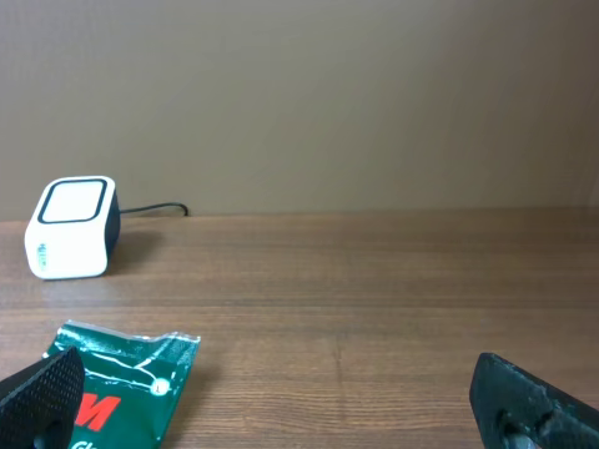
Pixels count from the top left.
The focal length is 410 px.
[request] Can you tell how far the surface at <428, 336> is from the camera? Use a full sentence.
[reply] The surface at <428, 336> has a depth from the camera of 38.5 cm.
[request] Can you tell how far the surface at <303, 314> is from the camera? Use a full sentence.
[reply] The surface at <303, 314> has a depth from the camera of 41.0 cm.
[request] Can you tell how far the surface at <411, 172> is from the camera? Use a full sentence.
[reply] The surface at <411, 172> has a depth from the camera of 62.0 cm.
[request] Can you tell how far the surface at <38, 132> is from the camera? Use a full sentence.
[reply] The surface at <38, 132> has a depth from the camera of 55.3 cm.
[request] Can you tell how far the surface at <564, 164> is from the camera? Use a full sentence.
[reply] The surface at <564, 164> has a depth from the camera of 62.9 cm.
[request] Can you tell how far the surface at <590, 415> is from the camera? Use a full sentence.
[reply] The surface at <590, 415> has a depth from the camera of 6.7 cm.
